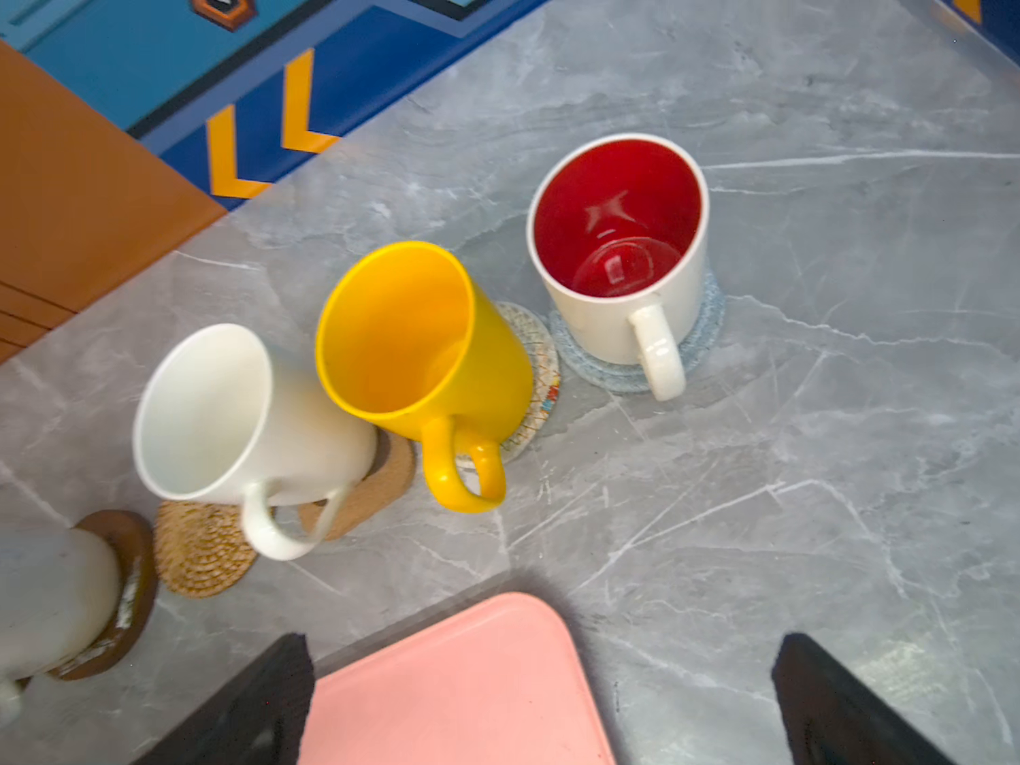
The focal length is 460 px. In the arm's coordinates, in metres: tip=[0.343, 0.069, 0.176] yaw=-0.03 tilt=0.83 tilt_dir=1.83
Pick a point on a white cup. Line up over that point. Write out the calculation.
White cup: pixel (215, 410)
Spot straight below the gripper: (636, 594)
Gap right in the picture ≈ -0.218 m
Gap up in the picture ≈ 0.091 m
Picture right, in the arm's axes = (cos(yaw), sin(yaw)) = (cos(-0.03), sin(-0.03)) = (1.000, -0.030)
Picture up, in the arm's axes = (-sin(yaw), cos(yaw)) = (0.030, 1.000)
Move = gap right · picture right + gap up · picture up = -0.218 · (1.000, -0.030) + 0.091 · (0.030, 1.000) = (-0.215, 0.098) m
Goal = tip + move = (0.343, 0.069) + (-0.215, 0.098) = (0.128, 0.167) m
Distance to move = √((-0.215)² + 0.098²) = 0.236 m
Lined up before moving (within 0.02 m)? 0.236 ≥ 0.02, so no
